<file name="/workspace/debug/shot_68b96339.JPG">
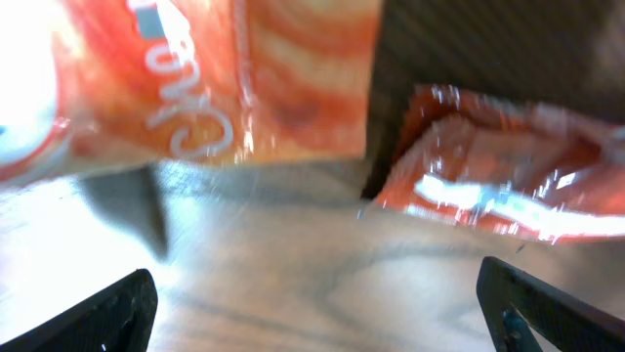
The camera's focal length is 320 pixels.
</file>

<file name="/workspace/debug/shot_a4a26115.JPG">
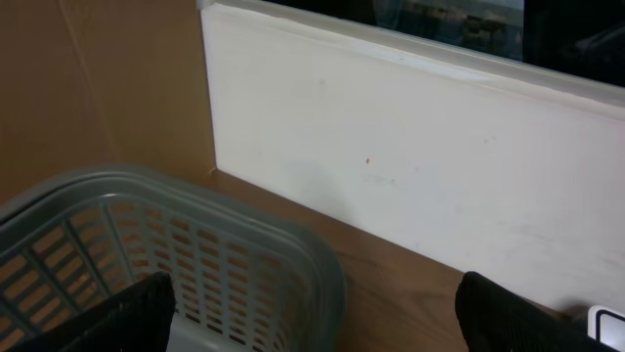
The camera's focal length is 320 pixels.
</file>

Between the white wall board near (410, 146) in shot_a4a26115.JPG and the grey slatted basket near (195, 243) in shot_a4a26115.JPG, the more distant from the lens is the white wall board.
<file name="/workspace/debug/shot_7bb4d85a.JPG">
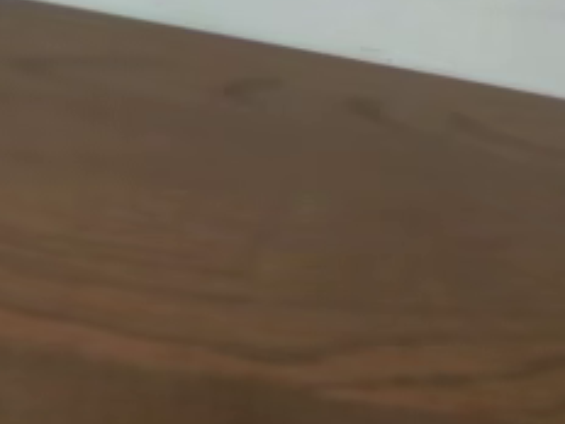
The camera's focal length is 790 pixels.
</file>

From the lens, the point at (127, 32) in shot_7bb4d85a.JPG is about 57 centimeters away.
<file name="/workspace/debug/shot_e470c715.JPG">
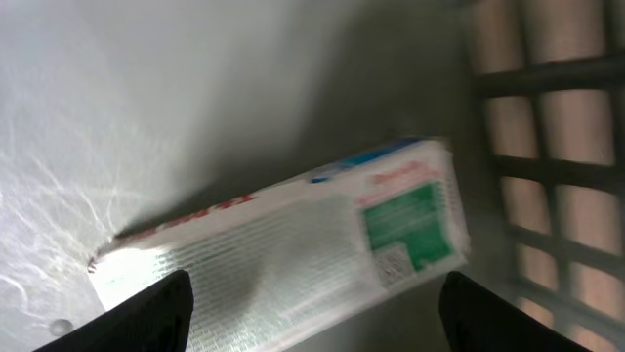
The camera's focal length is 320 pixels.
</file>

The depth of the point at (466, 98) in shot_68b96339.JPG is 9 centimeters.
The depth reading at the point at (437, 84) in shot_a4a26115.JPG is 46 centimeters.
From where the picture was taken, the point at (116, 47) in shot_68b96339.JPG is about 6 centimeters away.
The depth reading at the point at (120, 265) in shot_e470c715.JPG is 10 centimeters.
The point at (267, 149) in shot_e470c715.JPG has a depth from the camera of 12 centimeters.
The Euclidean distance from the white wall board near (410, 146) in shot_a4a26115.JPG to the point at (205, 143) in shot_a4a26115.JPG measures 43 centimeters.
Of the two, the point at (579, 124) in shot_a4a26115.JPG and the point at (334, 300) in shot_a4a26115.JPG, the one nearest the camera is the point at (334, 300) in shot_a4a26115.JPG.
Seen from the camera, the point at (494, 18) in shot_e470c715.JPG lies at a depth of 12 centimeters.
